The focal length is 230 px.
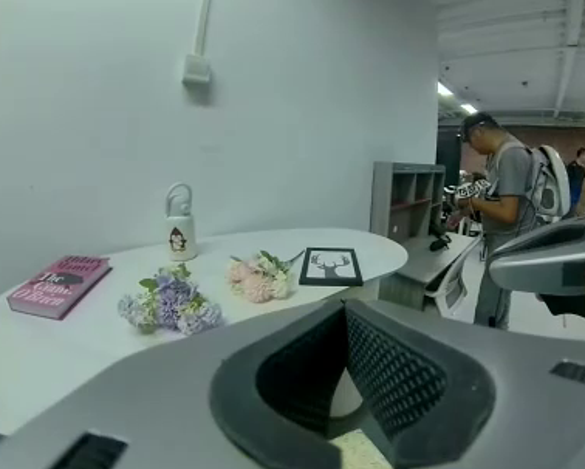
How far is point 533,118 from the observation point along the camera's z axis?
2897 mm

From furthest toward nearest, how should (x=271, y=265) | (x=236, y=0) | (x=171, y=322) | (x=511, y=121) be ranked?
1. (x=511, y=121)
2. (x=236, y=0)
3. (x=271, y=265)
4. (x=171, y=322)

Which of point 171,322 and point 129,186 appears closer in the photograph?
point 171,322

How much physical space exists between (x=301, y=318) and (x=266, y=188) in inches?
34.20

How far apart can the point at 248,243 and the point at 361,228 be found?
774 millimetres

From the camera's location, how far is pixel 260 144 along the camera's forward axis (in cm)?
87.0

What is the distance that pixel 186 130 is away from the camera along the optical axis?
2.355 ft

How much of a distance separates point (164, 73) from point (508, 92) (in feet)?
17.479

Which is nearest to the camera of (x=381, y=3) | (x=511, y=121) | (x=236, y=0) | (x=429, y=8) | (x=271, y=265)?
(x=271, y=265)

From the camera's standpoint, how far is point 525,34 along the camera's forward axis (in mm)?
1113

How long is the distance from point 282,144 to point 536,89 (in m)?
4.847

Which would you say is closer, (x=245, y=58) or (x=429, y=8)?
(x=245, y=58)

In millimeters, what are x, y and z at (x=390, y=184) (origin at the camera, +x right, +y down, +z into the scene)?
(548, -270, 1205)

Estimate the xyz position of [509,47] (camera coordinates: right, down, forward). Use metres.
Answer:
(2.550, -2.195, 1.432)

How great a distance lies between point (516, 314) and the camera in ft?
5.110

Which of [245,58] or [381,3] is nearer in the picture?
[245,58]

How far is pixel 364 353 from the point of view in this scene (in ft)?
0.312

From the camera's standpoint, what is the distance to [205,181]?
803 millimetres

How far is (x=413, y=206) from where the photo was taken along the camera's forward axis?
63.98 inches

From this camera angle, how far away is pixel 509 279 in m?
0.123

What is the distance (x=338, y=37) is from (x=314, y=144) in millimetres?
579

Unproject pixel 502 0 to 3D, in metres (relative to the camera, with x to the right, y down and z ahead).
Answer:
(1.761, -2.019, 0.851)

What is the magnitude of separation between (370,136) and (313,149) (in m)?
0.425
